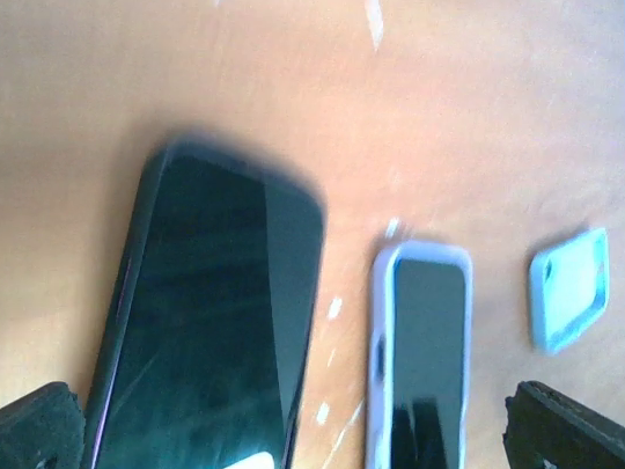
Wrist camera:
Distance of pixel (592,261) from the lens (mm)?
The camera is 441 millimeters from pixel (592,261).
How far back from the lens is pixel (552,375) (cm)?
It's about 37.9 centimeters away.
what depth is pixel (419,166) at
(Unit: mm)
I'd say 254 millimeters.
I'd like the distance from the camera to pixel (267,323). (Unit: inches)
I'd estimate 6.4 inches.
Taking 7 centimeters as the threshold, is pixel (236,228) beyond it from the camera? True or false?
True.
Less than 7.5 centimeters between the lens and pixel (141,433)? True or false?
False.
